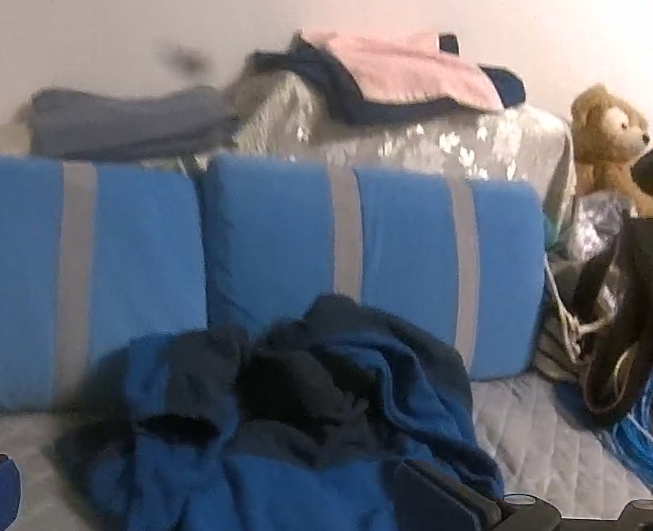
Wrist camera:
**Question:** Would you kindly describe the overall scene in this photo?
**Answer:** A crumpled garment lies on a quilted grey surface in front of two cushions with grey stripes. Behind them, folded fabrics rest along a pale wall, some on a shiny patterned cloth. A soft toy and assorted bags and cords are gathered on the right.

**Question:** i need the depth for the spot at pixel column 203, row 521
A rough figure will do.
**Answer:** 54 centimeters

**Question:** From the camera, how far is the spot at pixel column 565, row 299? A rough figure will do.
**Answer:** 100 centimeters

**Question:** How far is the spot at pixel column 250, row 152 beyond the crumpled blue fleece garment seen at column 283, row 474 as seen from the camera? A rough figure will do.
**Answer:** 24 centimeters

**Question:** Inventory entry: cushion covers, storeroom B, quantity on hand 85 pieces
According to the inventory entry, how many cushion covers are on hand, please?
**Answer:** 85 pieces

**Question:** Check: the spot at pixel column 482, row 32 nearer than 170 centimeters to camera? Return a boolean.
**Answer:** True

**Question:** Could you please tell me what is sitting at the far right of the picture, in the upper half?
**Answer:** A brown teddy bear

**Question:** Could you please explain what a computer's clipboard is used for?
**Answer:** It temporarily holds copied or cut data so that it can be pasted elsewhere.

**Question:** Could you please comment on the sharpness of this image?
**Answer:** The image is somewhat soft and grainy, with little fine detail.

